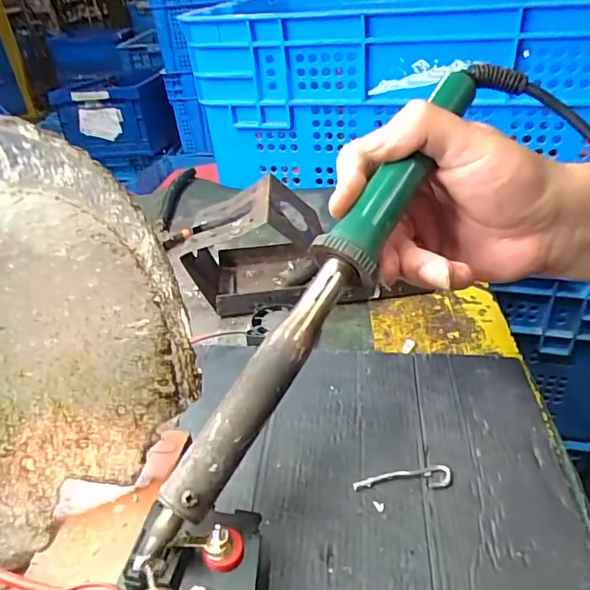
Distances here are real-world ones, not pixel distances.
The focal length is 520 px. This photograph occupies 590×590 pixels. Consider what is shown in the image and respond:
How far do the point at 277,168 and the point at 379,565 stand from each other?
0.53 metres

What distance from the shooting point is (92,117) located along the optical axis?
6.004ft

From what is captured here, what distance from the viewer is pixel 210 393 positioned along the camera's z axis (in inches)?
12.35

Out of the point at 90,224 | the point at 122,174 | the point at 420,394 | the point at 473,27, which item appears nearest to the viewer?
the point at 90,224

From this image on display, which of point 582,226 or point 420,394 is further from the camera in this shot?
point 420,394

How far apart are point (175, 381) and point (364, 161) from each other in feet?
0.45

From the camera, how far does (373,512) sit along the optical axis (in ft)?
0.79

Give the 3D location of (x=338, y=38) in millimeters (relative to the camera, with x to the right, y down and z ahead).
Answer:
(46, -275, 555)

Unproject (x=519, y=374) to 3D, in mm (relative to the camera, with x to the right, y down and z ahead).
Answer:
(133, 47, 306)

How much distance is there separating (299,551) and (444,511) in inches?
2.73

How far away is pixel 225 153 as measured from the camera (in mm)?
671

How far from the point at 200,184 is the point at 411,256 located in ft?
1.21

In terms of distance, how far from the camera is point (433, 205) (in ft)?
0.92

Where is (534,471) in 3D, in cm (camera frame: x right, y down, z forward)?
(11.7, 8.6, 25.2)

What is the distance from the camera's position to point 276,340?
21.6cm

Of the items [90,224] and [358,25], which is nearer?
[90,224]

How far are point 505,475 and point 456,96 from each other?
19.3cm

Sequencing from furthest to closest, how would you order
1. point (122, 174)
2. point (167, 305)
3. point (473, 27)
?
point (122, 174) > point (473, 27) > point (167, 305)

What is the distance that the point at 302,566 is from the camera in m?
0.22

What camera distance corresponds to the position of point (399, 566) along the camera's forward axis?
220mm

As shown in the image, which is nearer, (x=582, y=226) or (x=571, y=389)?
(x=582, y=226)

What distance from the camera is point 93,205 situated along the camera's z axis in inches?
6.71

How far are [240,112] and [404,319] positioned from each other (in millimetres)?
385
